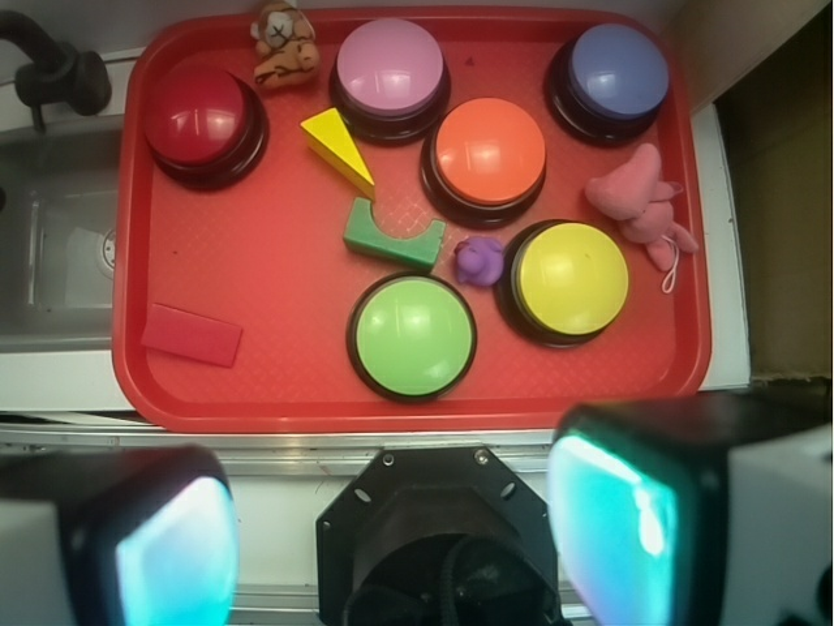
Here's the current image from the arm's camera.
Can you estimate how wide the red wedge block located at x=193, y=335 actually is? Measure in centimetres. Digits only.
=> 3.1
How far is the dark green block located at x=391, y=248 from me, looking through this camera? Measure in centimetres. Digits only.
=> 26.7
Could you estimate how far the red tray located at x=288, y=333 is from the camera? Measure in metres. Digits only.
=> 0.293
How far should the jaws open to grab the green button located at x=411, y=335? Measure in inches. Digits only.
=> 3.2
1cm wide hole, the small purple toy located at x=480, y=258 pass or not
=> No.
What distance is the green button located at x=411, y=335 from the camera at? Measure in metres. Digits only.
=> 0.259
